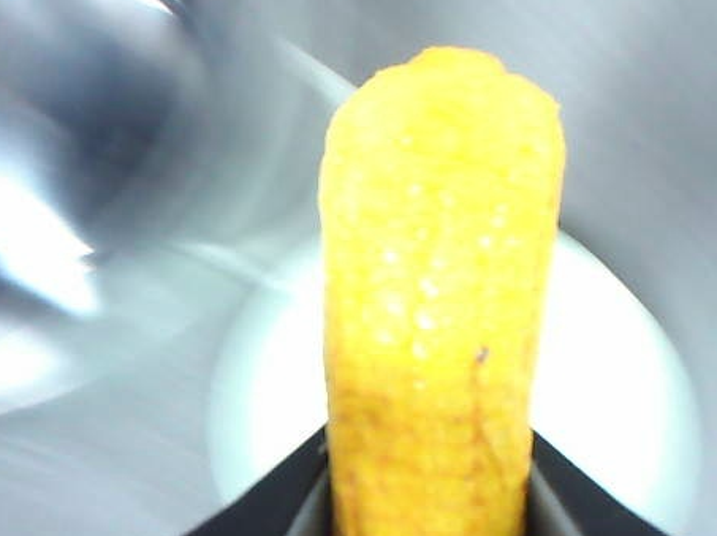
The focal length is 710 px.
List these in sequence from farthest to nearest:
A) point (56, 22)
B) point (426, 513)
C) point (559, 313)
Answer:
1. point (559, 313)
2. point (56, 22)
3. point (426, 513)

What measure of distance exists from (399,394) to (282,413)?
0.239 metres

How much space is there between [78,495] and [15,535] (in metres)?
0.032

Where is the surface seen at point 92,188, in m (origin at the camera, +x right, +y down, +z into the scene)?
(-0.117, -0.035, 0.331)

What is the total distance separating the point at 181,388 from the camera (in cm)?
34.2

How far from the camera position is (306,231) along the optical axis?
340 mm

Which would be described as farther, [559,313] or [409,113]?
[559,313]

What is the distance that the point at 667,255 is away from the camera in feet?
1.131

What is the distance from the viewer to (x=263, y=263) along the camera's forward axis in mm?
340

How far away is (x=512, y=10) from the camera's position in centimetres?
35.2

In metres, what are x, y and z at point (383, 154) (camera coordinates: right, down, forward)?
(0.003, -0.015, 0.098)

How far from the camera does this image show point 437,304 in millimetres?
93

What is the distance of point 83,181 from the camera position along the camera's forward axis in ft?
1.081

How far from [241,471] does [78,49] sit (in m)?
0.199

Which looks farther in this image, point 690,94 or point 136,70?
point 690,94

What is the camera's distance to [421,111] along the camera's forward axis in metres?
0.099

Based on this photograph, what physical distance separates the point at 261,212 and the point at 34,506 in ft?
0.556
